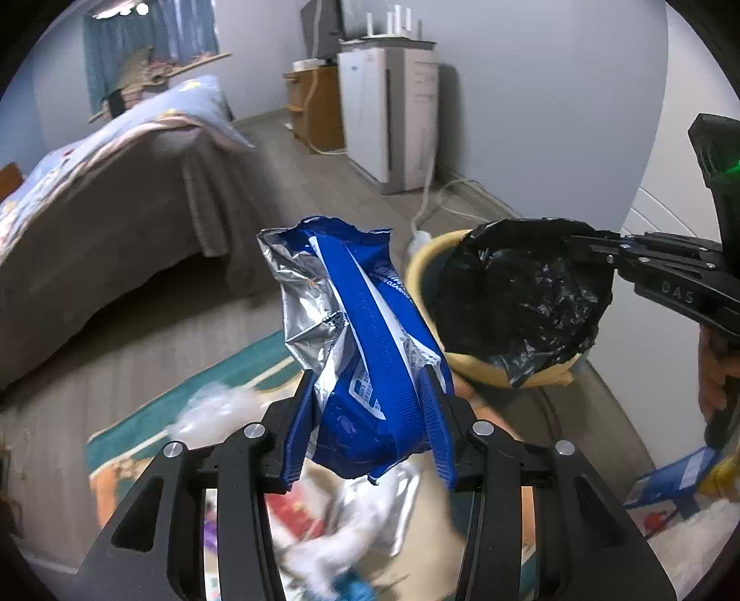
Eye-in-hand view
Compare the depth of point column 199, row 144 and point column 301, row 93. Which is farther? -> Point column 301, row 93
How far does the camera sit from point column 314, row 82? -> 107.7 centimeters
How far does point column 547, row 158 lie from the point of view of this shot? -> 59.2 centimeters
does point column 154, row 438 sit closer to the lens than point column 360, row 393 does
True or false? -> False
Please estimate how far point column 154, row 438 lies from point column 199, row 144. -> 57.0 centimeters
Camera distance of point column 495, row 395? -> 30.2 centimeters
